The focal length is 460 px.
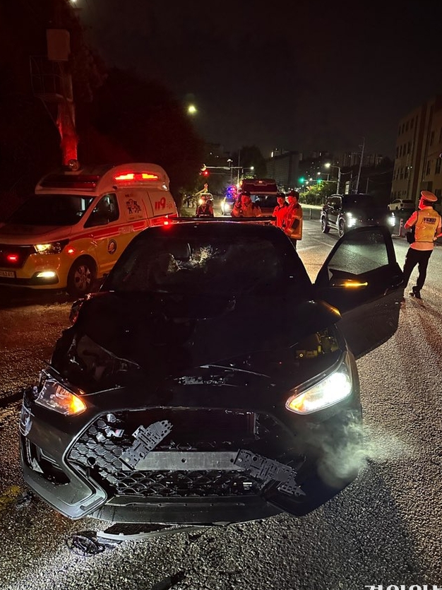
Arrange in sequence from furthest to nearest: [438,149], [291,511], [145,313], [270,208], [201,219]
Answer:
[438,149], [270,208], [201,219], [145,313], [291,511]

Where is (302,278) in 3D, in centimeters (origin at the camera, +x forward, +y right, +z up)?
(380, 68, 14)

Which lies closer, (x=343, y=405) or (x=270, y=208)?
(x=343, y=405)

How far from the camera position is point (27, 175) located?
59.5ft

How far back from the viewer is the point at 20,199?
56.5 feet

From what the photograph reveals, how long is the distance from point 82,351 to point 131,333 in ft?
1.01

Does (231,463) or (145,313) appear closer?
(231,463)

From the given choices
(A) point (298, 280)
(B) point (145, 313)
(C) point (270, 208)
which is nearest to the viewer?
(B) point (145, 313)

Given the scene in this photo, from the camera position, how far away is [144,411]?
7.48 feet

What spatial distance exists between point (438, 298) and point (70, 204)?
7.11m

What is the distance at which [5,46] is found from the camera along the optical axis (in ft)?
57.5

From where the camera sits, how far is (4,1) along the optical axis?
1805cm

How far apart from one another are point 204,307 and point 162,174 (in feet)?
28.5

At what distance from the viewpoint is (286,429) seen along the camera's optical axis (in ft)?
7.26

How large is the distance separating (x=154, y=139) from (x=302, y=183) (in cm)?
2778

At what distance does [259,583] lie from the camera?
2.21 m

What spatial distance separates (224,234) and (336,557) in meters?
2.84

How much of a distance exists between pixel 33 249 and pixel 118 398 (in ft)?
19.9

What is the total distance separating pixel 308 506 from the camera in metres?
2.18

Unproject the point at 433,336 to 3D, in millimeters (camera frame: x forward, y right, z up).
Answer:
(6116, 2875, -561)

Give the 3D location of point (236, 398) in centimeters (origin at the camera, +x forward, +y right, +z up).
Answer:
(221, 7, -50)

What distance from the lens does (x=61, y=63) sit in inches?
461

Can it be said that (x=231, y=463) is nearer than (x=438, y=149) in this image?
Yes
